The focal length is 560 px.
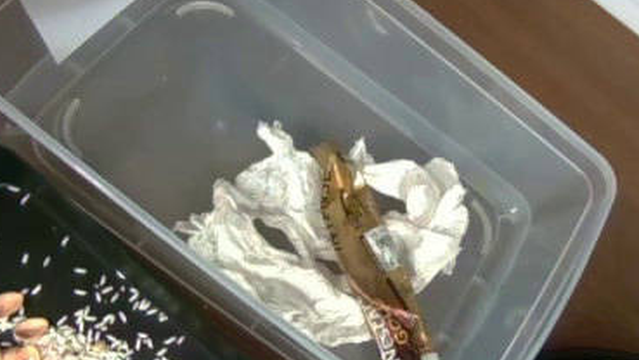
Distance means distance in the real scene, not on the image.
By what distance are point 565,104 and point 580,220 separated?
176 mm

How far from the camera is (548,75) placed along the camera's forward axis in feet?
1.494

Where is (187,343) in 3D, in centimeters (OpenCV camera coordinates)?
(-7.8, 9.8, 33.8)

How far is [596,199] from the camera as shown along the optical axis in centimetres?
30.3

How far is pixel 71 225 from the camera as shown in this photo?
0.352m

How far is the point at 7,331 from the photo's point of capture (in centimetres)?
32.5

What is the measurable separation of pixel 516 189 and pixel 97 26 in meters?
0.296

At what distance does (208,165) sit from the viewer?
0.378 m

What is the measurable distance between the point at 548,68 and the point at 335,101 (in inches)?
7.43

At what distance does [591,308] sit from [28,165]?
0.388 m

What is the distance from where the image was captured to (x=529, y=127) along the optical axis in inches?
12.96

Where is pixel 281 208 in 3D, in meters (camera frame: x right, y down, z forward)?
(-0.023, 0.019, 0.362)

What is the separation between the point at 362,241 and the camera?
0.343 meters

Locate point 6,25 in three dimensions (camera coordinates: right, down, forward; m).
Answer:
(-0.159, -0.078, 0.310)

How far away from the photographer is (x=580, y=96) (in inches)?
17.83

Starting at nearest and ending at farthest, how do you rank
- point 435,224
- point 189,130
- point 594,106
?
point 435,224
point 189,130
point 594,106

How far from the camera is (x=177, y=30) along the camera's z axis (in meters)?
0.408

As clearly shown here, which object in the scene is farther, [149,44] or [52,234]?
[149,44]

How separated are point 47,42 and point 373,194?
210mm

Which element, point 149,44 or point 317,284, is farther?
point 149,44

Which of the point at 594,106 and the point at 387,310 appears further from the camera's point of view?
the point at 594,106

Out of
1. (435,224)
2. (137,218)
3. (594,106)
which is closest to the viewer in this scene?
(137,218)
